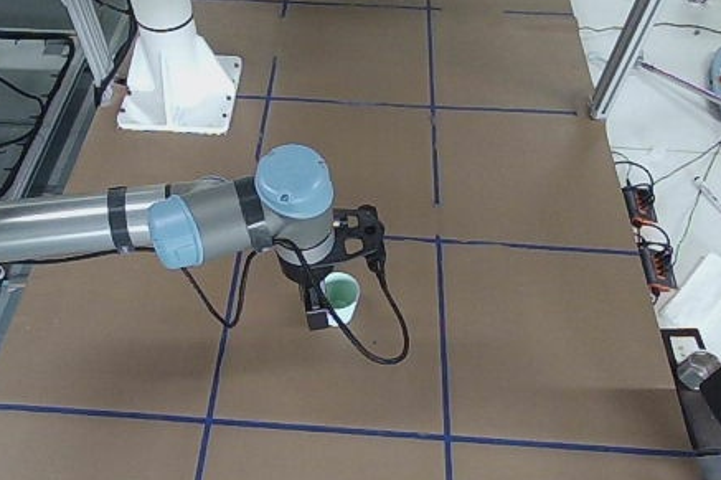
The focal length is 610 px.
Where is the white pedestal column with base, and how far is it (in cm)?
(179, 83), 138.3 cm
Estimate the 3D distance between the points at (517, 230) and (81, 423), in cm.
90.3
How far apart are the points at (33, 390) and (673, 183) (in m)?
1.459
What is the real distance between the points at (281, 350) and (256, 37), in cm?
92.5
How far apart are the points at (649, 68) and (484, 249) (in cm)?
90.9
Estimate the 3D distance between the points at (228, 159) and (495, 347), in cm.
70.0
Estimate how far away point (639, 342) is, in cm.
110.8
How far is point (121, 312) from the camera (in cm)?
114.6
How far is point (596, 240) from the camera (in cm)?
123.9
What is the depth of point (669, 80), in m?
1.679
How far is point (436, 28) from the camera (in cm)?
164.4
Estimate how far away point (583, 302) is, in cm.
115.7
